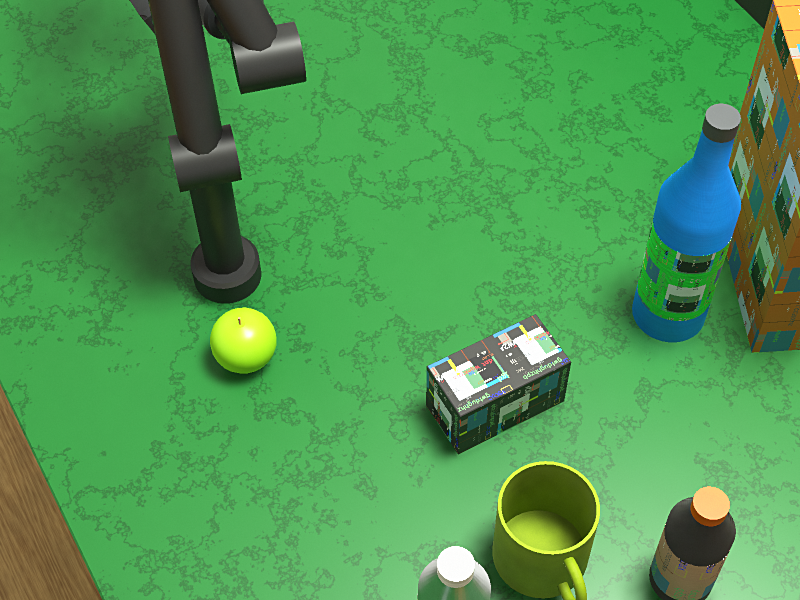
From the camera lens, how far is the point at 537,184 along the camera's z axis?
151.7 cm

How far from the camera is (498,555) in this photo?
1232mm

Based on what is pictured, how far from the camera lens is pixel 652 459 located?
4.339 ft

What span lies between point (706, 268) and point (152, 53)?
0.730 meters

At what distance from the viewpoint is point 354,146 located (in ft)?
5.087

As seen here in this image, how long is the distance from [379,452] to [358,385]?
3.11 inches

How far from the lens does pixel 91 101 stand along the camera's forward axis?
159.3cm

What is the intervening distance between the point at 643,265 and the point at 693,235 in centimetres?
10.8

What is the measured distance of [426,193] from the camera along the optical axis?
4.958 ft

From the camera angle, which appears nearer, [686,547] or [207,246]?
[686,547]

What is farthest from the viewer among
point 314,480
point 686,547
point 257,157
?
point 257,157

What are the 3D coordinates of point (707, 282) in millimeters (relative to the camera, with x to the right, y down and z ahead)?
(297, -17, 1318)

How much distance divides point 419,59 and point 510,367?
1.610ft

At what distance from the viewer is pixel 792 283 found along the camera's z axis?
1290mm

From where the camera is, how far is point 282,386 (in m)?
1.372

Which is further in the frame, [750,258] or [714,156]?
[750,258]

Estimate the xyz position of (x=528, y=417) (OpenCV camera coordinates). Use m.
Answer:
(0.127, 0.116, 1.345)
